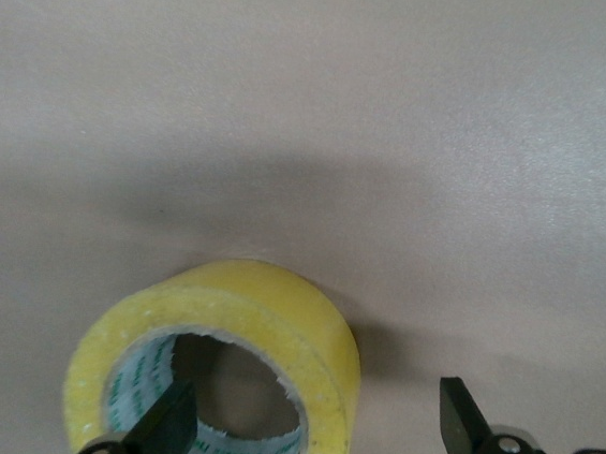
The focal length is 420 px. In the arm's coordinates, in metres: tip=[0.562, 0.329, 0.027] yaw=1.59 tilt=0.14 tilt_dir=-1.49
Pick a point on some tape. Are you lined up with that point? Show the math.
Tape: pixel (251, 304)
Where the gripper would land: (318, 386)
Gap right in the image ≈ -0.016 m
Gap up in the image ≈ 0.041 m
Image right, in the arm's axes = (cos(yaw), sin(yaw)) = (cos(1.59), sin(1.59)) = (-0.019, 1.000)
Image up, in the arm's axes = (-sin(yaw), cos(yaw)) = (-1.000, -0.019)
Move = gap right × image right + gap up × image up = -0.016 × (-0.019, 1.000) + 0.041 × (-1.000, -0.019) = (-0.041, -0.017) m
Goal = tip + move = (0.562, 0.329) + (-0.041, -0.017) = (0.521, 0.312) m
Distance to move = √((-0.041)² + (-0.017)²) = 0.044 m
Lined up (within 0.02 m)? 0.044 ≥ 0.02, so no
